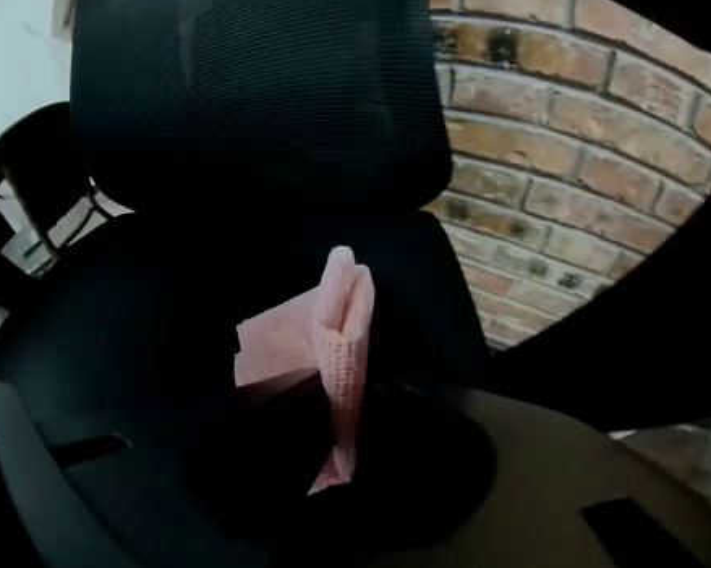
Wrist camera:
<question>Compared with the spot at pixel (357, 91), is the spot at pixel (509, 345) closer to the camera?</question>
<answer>no</answer>
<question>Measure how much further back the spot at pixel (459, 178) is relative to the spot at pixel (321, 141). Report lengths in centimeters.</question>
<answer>11.4</answer>
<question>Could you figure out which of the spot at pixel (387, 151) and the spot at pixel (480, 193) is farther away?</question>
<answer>spot at pixel (480, 193)</answer>
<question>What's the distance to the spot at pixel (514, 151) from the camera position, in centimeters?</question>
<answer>24.9</answer>
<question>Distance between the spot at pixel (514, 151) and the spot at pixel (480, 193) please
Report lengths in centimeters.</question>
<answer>7.5</answer>
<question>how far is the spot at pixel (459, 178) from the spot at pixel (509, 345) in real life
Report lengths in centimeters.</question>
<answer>36.8</answer>
